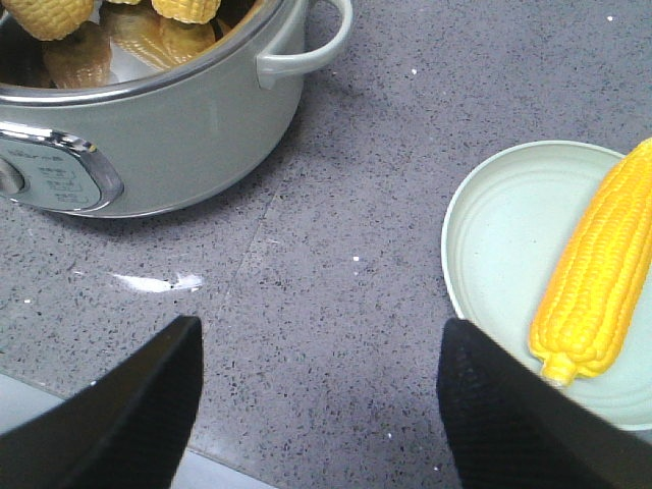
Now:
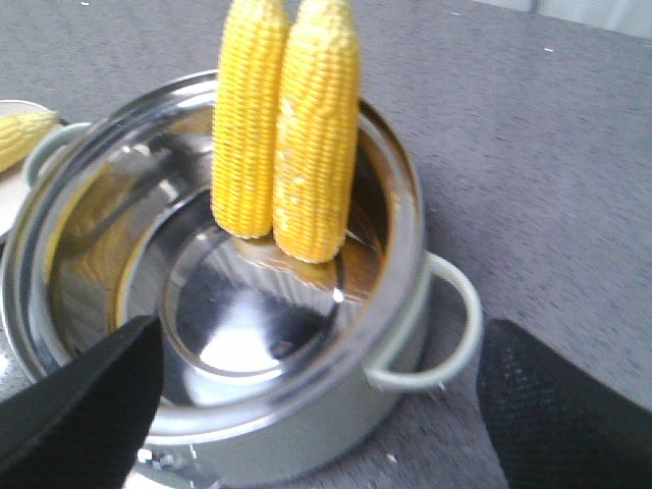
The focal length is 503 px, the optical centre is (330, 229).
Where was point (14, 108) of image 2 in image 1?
out of view
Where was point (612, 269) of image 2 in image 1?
[450, 48]
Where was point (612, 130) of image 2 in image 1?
out of view
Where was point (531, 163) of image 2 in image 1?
out of view
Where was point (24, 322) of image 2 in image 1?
out of view
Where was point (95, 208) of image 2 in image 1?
out of view
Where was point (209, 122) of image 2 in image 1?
out of view
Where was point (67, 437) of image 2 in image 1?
on the gripper
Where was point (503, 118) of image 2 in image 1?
out of view
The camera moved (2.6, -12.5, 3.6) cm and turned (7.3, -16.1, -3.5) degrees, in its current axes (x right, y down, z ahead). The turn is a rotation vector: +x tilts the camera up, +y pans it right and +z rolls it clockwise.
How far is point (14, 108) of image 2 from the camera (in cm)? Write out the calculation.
In image 1: out of view, so can't triangulate
Depth by eye ≈ 54.2 cm
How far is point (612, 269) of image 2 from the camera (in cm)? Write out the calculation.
In image 1: (450, 48)
Lens distortion: small
Corrected for the turn = (450, 48) rotated by (-7.3, 16.1, 3.5) degrees = (617, 114)
Parallax in y = 114 − 269 = -155 px
Pixels from centre = 114 − 229 = -115 px
Depth = (focal length × move down − pixels from centre × move ahead) ÷ parallax = (503 × (-12.5) − (-115) × 3.6) ÷ (-155) = (-6287.5 − (-414)) ÷ (-155) = -5873.5 ÷ (-155) = 37.9 cm
